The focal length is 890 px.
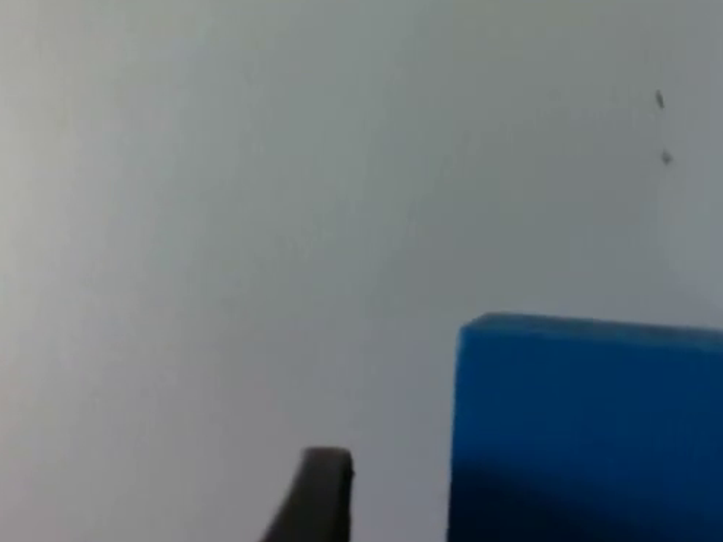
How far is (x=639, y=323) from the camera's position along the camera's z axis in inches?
7.13

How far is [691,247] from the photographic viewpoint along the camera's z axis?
17.9 cm

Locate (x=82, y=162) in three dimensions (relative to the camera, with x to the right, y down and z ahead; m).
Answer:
(-0.066, -0.026, 0.211)

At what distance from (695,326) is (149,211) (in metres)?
0.121

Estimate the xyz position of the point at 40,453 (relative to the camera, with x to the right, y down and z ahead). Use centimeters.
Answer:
(-7.7, 4.4, 21.1)

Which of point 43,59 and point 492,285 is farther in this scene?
point 43,59

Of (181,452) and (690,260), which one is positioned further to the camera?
(181,452)

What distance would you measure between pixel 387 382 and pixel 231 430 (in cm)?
3.8

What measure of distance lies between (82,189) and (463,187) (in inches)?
3.57

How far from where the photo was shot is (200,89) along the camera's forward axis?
0.205 metres

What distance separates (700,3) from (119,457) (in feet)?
0.521

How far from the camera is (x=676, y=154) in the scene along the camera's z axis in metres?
0.180

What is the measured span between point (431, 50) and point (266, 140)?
42 millimetres

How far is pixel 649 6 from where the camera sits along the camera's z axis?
0.598 feet

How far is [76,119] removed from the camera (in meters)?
0.212

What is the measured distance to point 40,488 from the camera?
211 mm

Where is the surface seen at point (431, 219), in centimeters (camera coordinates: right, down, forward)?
(1.5, -1.1, 19.1)

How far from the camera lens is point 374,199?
19.4cm

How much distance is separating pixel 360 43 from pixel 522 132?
4.1 centimetres

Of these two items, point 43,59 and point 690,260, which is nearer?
point 690,260

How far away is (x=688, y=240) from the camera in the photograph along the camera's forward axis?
0.179m
